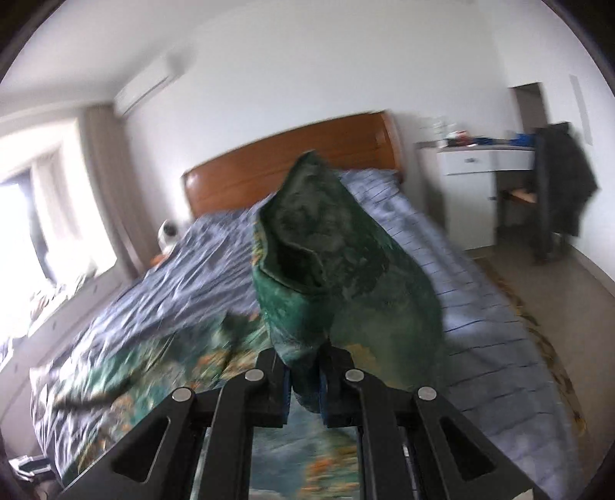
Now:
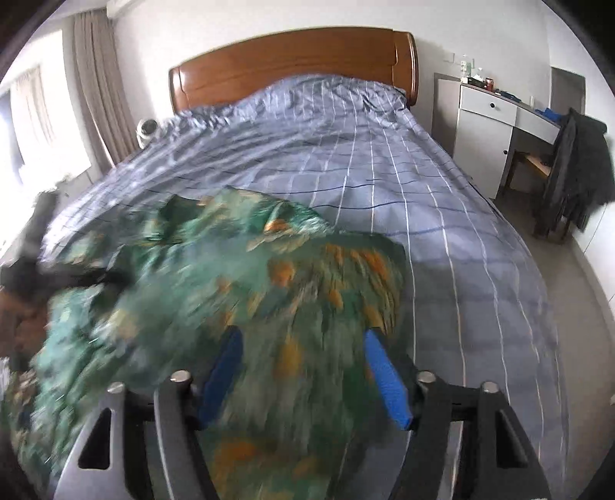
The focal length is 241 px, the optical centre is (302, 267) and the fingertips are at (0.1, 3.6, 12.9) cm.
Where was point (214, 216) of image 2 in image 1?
[269, 329]
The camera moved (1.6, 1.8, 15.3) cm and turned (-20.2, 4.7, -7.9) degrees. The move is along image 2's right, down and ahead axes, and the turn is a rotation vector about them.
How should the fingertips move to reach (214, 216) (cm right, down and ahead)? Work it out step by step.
Same point in image 1: (269, 329)
Lens distortion: too large to triangulate
Depth by eye ≈ 32.7 cm
Right of the camera ≈ -12.7 cm
Down from the camera ≈ -7.3 cm
From the fingertips = (right, down, depth) - fingertips = (-12.7, -7.3, 32.7) - (0.1, 3.6, 12.9) = (-12.8, -10.9, 19.8) cm
Between the fingers? no
